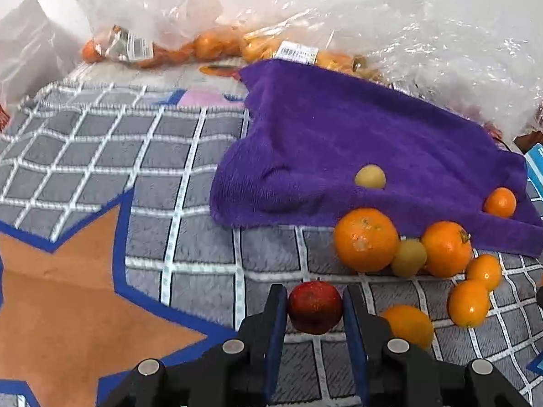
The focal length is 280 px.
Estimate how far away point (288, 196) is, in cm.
16.4
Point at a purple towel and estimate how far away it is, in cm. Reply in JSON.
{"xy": [341, 133], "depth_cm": 27.1}
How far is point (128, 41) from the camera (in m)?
0.221
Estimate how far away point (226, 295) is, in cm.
14.1
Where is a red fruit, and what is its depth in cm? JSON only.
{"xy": [315, 307], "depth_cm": 11.0}
